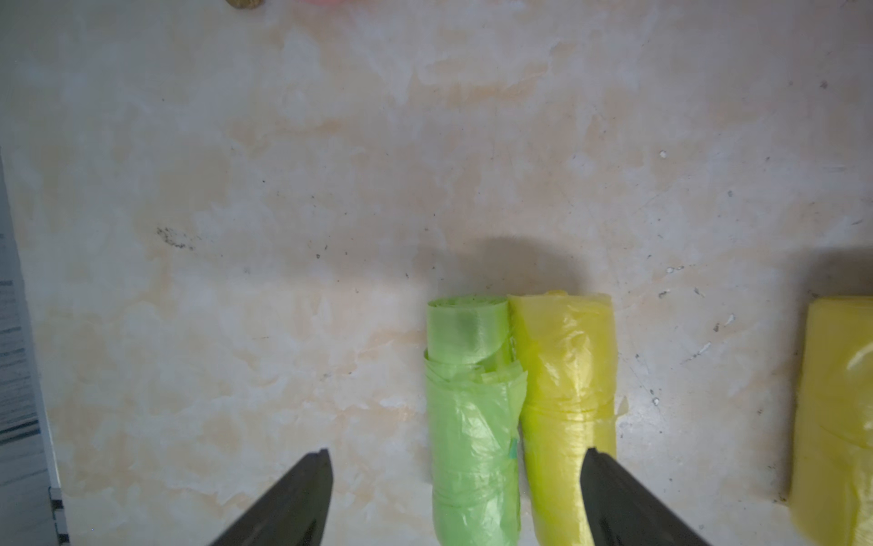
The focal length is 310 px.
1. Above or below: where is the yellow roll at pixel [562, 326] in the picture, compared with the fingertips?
above
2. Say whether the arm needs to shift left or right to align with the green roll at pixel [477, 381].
right
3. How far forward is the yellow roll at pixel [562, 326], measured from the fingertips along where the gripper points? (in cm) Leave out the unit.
6.2
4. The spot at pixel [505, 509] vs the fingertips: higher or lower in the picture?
lower
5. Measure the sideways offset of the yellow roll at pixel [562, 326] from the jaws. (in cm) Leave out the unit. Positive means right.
5.5
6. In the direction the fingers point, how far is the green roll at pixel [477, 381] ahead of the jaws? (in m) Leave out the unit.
0.052
